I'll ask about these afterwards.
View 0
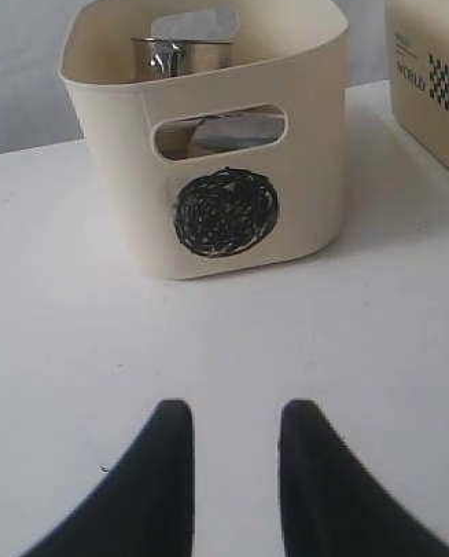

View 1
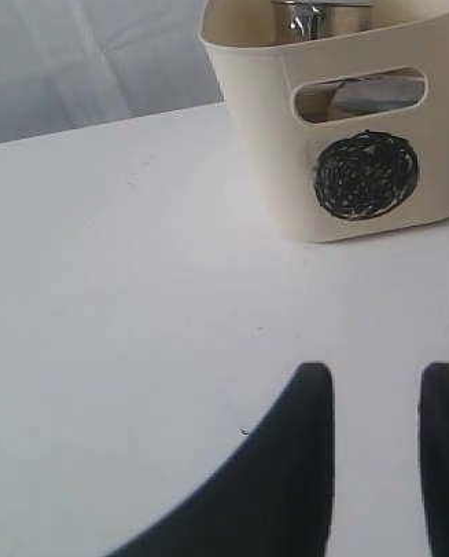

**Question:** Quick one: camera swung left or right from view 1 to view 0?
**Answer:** right

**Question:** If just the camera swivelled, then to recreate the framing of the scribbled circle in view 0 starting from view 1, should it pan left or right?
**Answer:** right

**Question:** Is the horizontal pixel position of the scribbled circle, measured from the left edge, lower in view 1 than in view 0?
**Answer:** no

